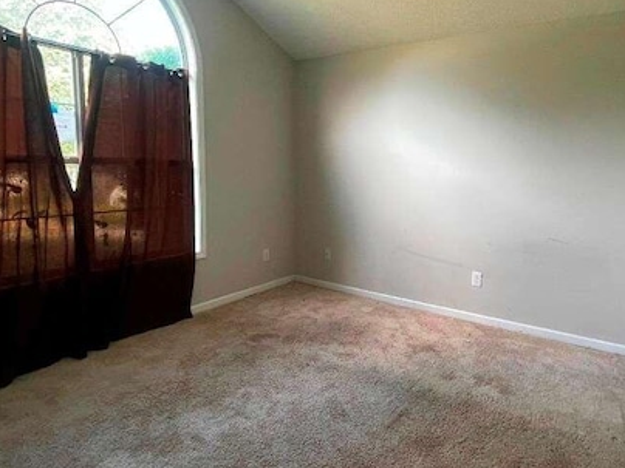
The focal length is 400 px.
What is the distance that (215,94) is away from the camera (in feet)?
11.7

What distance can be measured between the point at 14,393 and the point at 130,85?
6.75ft

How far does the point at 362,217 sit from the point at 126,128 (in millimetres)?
2133

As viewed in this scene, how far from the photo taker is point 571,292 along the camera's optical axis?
110 inches

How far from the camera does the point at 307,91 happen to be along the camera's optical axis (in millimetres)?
4155

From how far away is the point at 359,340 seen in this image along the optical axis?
3048mm

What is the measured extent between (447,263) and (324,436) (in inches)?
76.3

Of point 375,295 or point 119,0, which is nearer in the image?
point 119,0

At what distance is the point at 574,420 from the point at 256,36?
3.90 m

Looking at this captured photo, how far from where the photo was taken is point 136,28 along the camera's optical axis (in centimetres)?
313

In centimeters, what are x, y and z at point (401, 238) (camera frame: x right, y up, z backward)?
(87, -3, -369)

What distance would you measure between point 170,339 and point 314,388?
51.2 inches

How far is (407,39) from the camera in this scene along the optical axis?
3.31 meters

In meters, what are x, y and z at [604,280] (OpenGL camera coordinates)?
(2.12, -0.34, -2.64)

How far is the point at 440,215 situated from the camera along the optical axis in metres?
3.40

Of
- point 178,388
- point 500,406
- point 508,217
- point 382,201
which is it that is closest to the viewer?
point 500,406

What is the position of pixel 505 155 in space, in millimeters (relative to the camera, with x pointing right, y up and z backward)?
(1552, 635, -2956)

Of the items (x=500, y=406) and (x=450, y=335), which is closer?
(x=500, y=406)

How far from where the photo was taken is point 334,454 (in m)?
1.88

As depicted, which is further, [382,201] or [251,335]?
[382,201]

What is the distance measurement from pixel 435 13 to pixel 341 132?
1.44m

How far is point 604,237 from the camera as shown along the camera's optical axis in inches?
103

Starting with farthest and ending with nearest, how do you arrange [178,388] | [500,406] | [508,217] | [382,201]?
[382,201], [508,217], [178,388], [500,406]
